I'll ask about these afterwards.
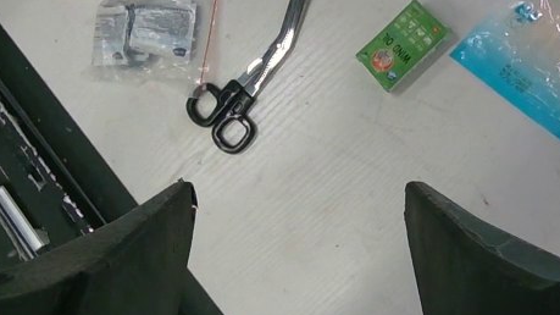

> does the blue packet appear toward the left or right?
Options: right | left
right
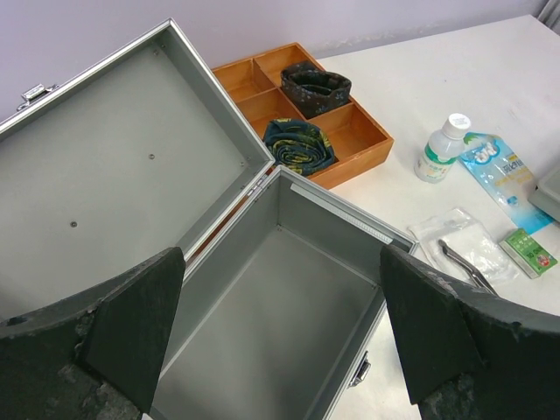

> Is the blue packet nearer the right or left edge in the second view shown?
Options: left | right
right
